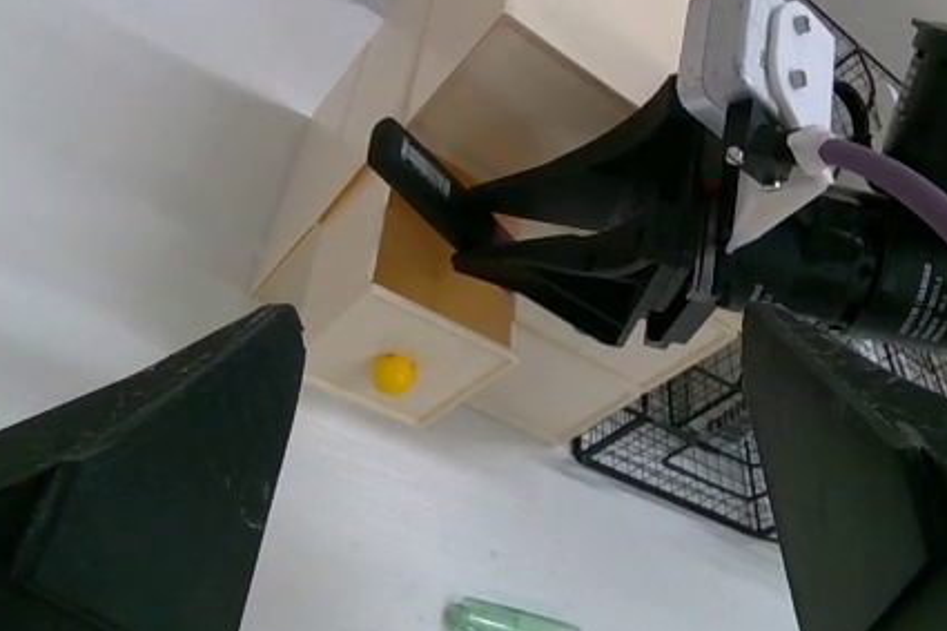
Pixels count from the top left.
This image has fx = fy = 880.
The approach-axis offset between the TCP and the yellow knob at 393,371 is 10.3 centimetres.
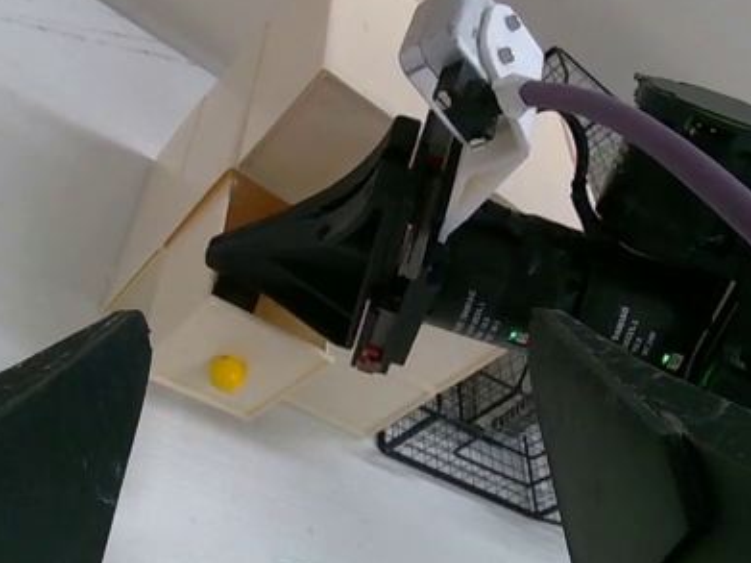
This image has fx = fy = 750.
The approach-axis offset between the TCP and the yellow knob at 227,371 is 10.5 centimetres.
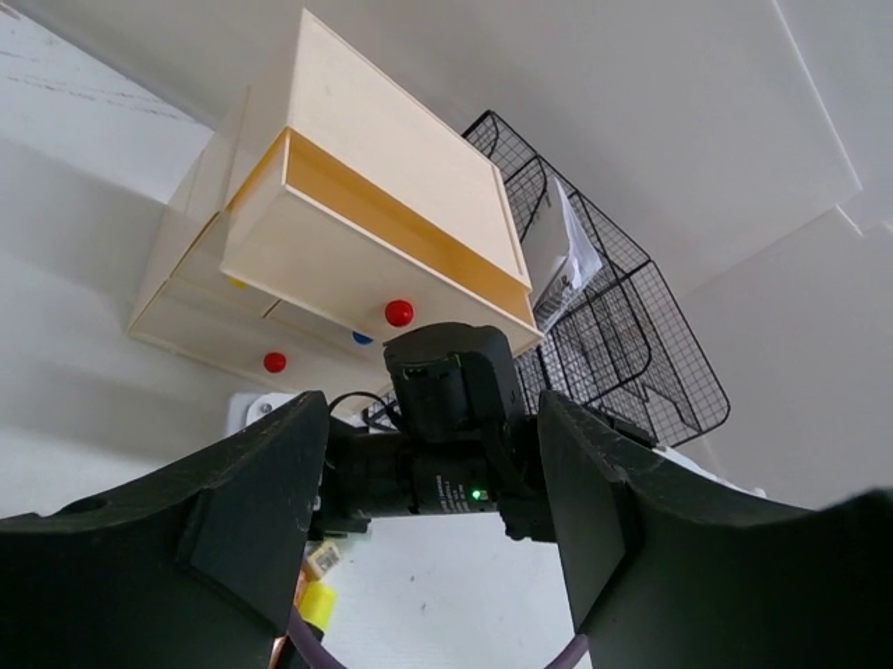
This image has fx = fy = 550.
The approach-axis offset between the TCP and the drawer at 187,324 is 20.3 centimetres.
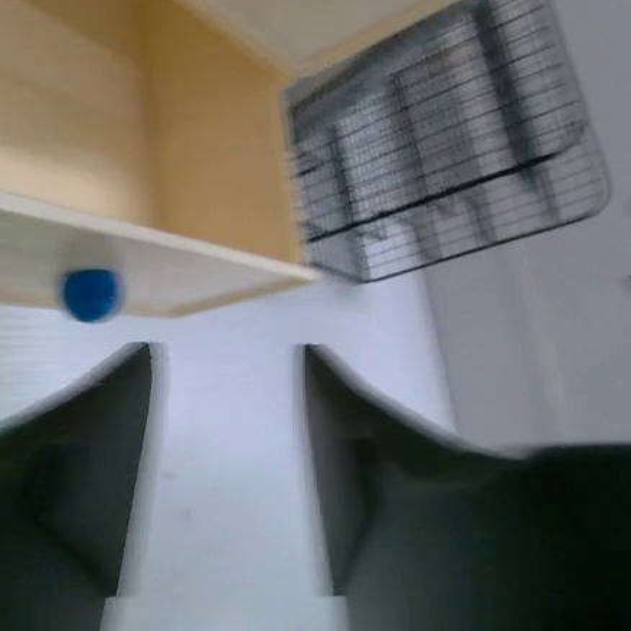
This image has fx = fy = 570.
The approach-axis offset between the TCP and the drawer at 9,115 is 9.5 centimetres.
